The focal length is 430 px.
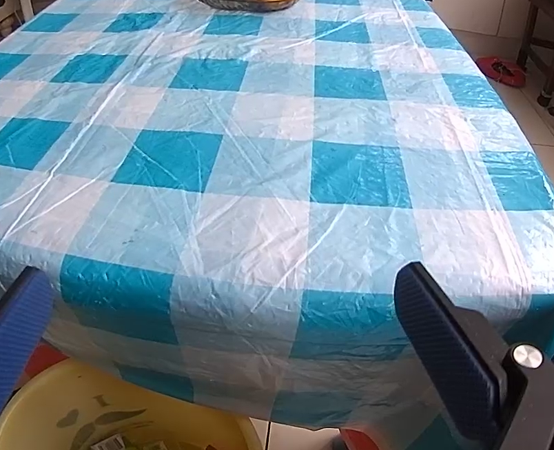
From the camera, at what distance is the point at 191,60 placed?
33.6 centimetres

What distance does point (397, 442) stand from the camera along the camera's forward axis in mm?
255

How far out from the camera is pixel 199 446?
0.456 metres

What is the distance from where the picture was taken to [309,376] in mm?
214

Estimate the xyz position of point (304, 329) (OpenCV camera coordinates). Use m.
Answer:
(0.013, 0.046, 0.183)

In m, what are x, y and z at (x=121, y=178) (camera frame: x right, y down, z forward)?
(-0.087, -0.025, 0.226)

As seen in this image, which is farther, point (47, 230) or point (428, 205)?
point (428, 205)

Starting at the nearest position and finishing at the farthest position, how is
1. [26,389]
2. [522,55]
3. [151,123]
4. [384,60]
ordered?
[151,123] < [26,389] < [384,60] < [522,55]

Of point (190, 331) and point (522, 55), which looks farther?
point (522, 55)

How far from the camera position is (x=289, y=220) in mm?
210

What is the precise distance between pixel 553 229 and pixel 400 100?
0.150m

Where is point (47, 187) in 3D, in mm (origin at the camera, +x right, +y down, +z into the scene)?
(-130, -18, 216)

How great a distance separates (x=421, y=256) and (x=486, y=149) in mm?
113

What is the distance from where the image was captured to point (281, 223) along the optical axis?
0.682 feet

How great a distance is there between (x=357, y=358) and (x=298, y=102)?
0.180m

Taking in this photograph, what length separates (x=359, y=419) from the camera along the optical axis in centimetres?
27.2

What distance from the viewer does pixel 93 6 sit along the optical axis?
433 mm

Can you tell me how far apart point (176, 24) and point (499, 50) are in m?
1.422

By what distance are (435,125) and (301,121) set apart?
0.095 m

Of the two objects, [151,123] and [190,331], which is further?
[151,123]

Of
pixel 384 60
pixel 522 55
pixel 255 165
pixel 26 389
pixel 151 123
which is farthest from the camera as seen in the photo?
pixel 522 55

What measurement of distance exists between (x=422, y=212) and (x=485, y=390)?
0.152 metres

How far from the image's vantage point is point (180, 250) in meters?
0.192
